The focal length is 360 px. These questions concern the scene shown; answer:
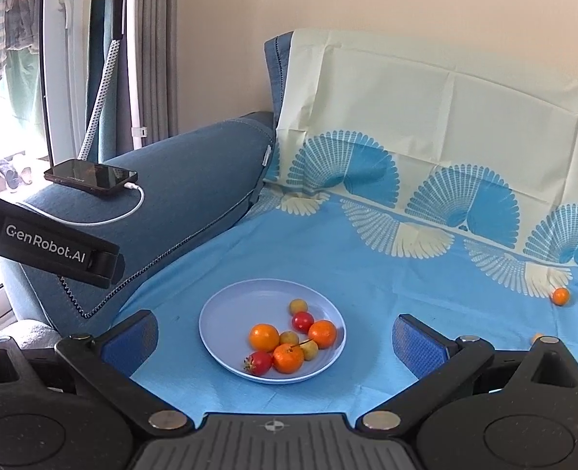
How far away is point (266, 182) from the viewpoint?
875 millimetres

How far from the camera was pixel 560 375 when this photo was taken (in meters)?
0.07

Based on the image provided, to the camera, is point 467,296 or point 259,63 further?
point 259,63

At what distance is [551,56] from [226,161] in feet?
2.69

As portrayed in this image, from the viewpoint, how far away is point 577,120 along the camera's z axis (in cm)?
59.4

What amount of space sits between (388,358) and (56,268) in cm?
43.3

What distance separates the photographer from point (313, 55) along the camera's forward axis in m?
0.79

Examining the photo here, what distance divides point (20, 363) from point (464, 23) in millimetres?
975

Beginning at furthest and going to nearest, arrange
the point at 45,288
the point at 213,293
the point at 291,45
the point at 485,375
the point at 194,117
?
1. the point at 194,117
2. the point at 291,45
3. the point at 213,293
4. the point at 45,288
5. the point at 485,375

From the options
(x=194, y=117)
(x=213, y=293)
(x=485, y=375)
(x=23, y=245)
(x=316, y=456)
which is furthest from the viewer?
(x=194, y=117)

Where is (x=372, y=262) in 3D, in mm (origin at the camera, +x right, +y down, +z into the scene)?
(155, 52, 663)

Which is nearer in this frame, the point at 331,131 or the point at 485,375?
the point at 485,375

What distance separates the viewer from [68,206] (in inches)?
17.02

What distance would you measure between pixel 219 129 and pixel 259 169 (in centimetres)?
13.4

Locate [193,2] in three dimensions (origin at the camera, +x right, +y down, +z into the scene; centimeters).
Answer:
(-31.4, -78.0, 100.4)

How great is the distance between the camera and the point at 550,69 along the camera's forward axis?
1.964ft

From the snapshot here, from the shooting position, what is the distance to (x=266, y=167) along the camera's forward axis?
86.5cm

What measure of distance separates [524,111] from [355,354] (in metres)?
0.63

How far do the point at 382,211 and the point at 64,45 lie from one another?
1124 millimetres

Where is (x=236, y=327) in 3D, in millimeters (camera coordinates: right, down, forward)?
(-72, 129, 488)

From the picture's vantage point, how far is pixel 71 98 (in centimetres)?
102.2

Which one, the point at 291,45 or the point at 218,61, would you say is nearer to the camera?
the point at 291,45

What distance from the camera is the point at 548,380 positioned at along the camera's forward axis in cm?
7.3
